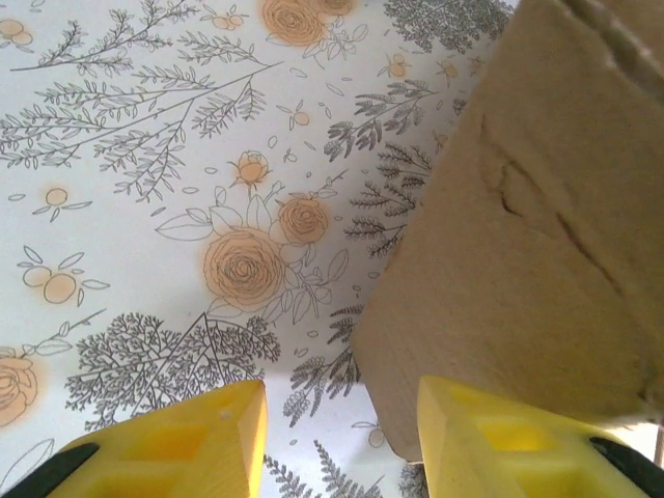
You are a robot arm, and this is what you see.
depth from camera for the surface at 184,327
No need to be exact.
180 millimeters
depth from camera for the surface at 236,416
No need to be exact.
73 millimeters
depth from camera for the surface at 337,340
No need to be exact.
202 millimeters
